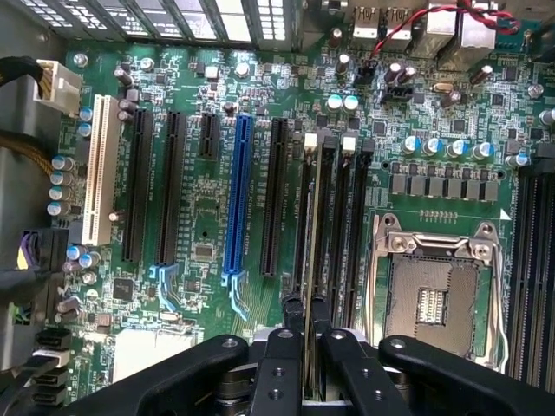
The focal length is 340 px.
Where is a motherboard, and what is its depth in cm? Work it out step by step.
Location: (199, 260)
Edges: (54, 222), (514, 210)
Size in pixels = sqrt((514 - 54)^2 + (222 - 210)^2) = 460 px
True size ≈ 27.3 cm
Distance from the camera = focal length * true size / size in pixels = 340 * 27.3 / 460 = 20.2 cm
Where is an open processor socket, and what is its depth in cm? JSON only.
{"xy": [434, 295], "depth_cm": 19.4}
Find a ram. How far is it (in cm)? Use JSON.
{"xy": [310, 226], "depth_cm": 19.4}
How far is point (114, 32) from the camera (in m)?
0.197
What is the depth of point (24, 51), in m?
0.187
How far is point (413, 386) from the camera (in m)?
0.097
